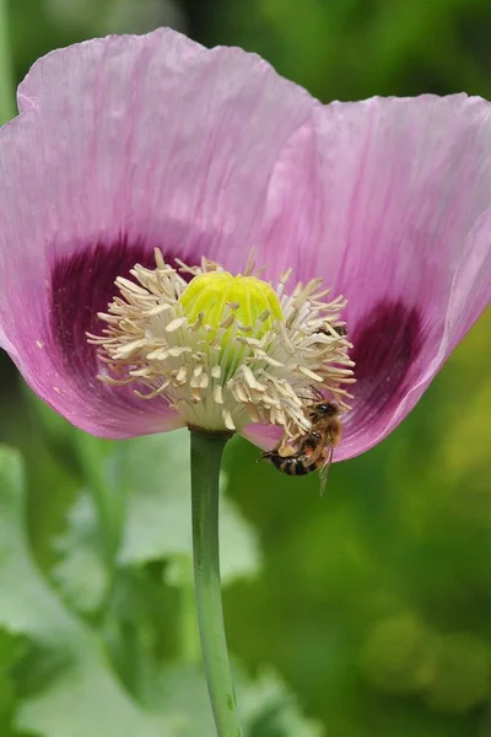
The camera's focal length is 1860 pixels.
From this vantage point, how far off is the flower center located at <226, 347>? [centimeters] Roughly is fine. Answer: 28 cm
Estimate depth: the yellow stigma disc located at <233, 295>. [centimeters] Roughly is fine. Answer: 28 cm
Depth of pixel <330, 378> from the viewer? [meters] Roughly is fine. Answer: 0.30 m
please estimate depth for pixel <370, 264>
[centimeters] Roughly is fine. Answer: 30 cm
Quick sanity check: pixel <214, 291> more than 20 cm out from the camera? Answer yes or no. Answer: Yes
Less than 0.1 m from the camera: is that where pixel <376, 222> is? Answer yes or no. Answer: No
